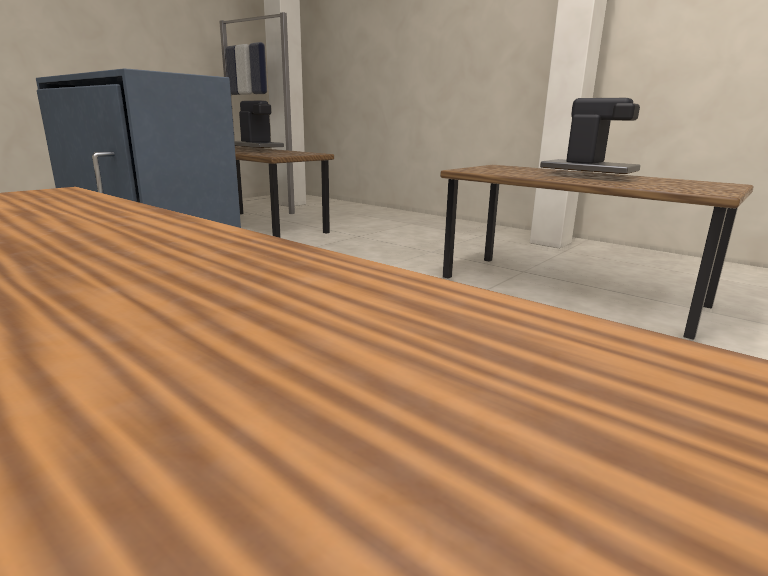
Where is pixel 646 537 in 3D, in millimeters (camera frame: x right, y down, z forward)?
(149, 141, 278)

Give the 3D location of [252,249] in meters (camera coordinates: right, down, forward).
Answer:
(-0.232, -0.068, 0.865)

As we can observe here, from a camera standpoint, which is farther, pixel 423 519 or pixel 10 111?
pixel 10 111

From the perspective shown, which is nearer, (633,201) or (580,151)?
(580,151)

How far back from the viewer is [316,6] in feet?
19.590

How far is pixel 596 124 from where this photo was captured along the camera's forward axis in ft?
9.127

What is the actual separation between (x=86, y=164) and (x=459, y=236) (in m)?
3.062

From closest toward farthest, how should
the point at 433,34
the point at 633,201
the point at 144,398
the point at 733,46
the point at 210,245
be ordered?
the point at 144,398 < the point at 210,245 < the point at 733,46 < the point at 633,201 < the point at 433,34

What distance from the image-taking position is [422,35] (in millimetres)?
5150

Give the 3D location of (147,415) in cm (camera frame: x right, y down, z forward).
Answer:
(-18.4, 9.9, 38.2)

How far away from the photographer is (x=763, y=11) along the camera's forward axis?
3.420 m

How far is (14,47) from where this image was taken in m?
4.331

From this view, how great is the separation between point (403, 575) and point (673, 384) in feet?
1.054

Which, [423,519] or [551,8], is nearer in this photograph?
[423,519]

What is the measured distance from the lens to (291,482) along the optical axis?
0.315 metres

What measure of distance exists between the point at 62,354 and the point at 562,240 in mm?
4185

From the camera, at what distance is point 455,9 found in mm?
4851

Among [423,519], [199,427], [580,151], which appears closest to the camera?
[423,519]

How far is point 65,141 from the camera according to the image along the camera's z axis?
2.546 meters

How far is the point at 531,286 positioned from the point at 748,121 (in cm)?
214.0

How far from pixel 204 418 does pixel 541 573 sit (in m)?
0.258

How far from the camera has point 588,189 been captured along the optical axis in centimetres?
258.5

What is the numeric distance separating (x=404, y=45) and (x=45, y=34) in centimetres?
343.3
